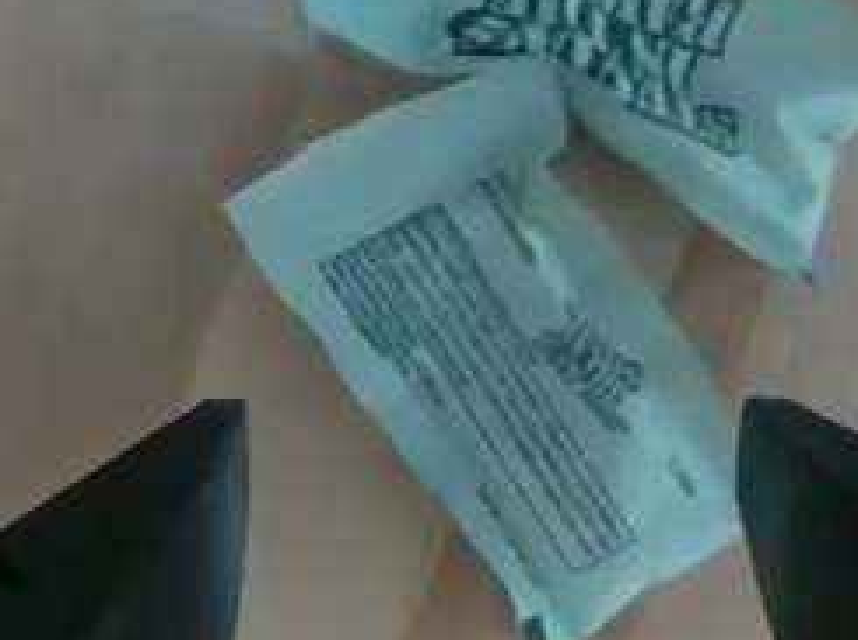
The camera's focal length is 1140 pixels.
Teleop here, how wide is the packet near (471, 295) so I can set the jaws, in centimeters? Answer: 3.0
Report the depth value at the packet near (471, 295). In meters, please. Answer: 0.114
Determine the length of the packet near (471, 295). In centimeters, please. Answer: 5.6
